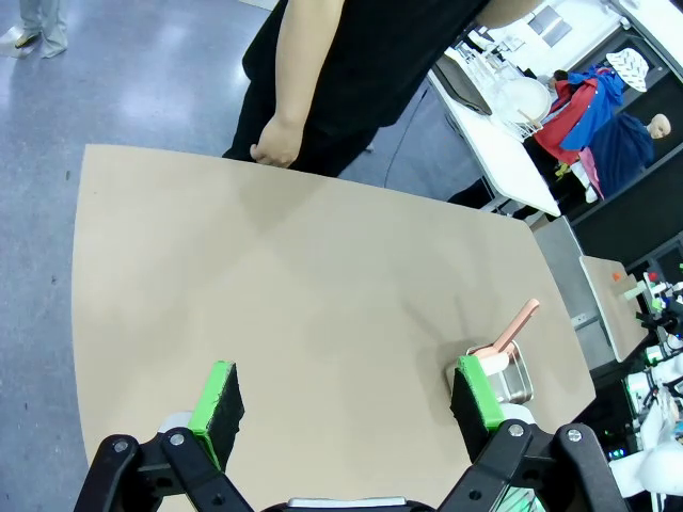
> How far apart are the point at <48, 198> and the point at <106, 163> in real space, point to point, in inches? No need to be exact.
I'd say 38 inches.
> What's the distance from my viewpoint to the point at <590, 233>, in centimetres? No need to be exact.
I'd estimate 424 centimetres.
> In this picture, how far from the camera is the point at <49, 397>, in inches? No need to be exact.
Estimated at 33 inches.
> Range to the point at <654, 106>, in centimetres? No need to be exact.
Depth: 314 centimetres.
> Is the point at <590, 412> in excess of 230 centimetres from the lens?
No
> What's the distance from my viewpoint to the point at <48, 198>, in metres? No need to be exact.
I'd estimate 1.08 metres.
